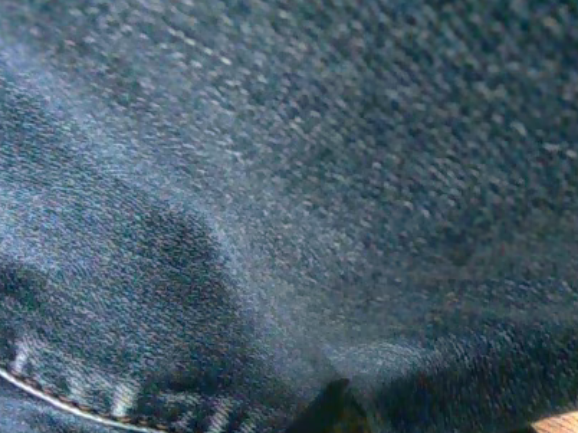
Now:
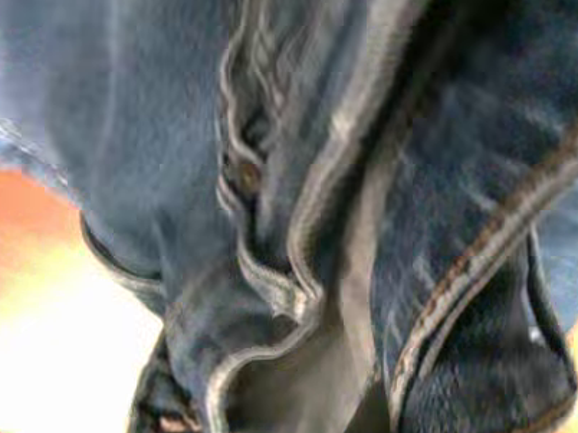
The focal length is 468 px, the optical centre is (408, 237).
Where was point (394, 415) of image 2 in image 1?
on the gripper
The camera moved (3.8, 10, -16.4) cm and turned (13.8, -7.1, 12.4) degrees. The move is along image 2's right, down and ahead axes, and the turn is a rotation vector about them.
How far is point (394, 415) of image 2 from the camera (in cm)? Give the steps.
In image 1: it moves with the camera, so can't triangulate
Estimated depth ≈ 7.7 cm
